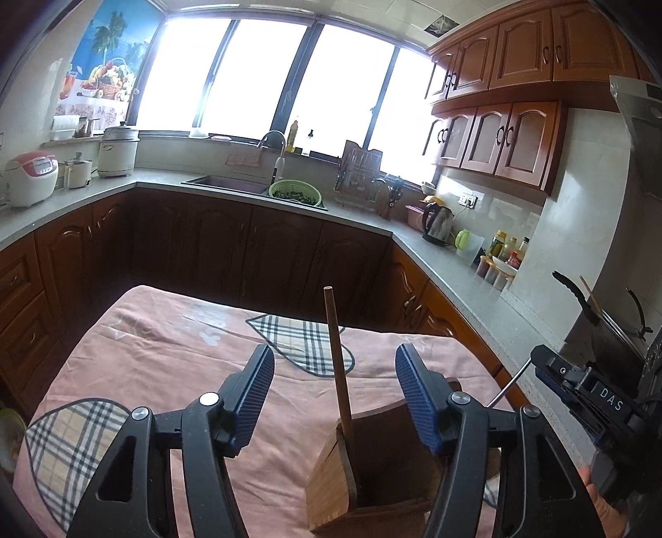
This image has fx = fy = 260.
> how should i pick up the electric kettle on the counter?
by its handle, keeping it upright
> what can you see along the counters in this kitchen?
rice cooker, pots, sink, green basket, electric kettle, bottles, jars, wok
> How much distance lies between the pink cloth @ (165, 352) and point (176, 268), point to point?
1.16 m
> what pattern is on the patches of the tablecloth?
they have a plaid check pattern with dark lines on a light background.
